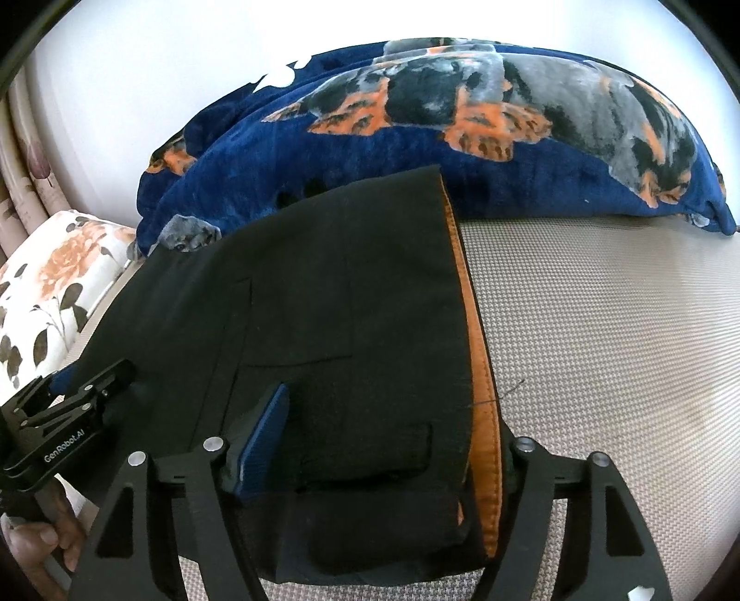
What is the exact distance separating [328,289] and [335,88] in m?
0.193

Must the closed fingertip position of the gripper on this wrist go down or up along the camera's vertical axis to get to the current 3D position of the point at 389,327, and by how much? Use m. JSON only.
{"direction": "up", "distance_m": 0.032}

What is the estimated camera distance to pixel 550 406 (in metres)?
0.105

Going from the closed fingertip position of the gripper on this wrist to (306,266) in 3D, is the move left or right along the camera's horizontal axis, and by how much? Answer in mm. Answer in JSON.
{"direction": "left", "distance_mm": 31}

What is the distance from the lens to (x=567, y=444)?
9.1 cm

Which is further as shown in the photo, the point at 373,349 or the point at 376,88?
the point at 376,88

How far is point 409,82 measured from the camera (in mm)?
160

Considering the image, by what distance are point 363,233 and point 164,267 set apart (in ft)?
0.640

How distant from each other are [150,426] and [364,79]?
293mm

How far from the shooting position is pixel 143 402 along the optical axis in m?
0.132

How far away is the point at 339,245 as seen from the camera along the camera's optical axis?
0.128 m

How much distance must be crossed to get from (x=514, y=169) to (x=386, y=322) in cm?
15.0

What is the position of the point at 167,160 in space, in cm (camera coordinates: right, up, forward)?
(-24.8, 18.9, 24.8)

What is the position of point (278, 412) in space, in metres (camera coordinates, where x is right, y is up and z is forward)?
(-0.034, -0.036, 0.098)

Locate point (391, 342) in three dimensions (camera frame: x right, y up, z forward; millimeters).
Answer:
(8, -10, 103)

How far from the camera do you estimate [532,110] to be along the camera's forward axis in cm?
13.6

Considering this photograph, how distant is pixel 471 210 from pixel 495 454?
174 mm

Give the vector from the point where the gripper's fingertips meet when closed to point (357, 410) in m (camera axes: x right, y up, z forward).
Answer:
(-0.005, 0.003, -0.033)

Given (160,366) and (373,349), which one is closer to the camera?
(373,349)

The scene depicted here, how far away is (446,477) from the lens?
6.8 centimetres

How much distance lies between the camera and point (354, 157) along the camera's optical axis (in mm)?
182

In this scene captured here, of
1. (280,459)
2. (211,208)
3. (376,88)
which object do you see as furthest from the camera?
(211,208)

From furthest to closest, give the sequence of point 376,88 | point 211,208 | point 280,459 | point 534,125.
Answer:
point 211,208, point 376,88, point 534,125, point 280,459

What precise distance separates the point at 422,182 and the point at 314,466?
0.421 ft

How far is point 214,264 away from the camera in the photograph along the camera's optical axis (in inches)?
6.58

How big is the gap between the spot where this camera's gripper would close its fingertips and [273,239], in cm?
9.8
